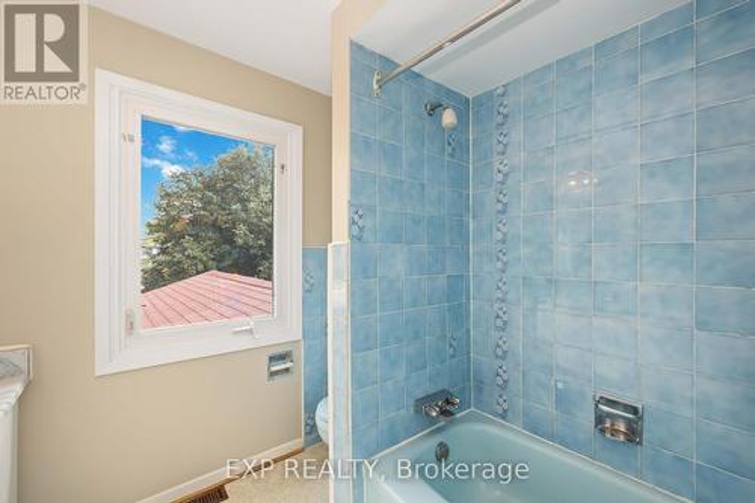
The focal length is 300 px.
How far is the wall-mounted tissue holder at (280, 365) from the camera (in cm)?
199.4
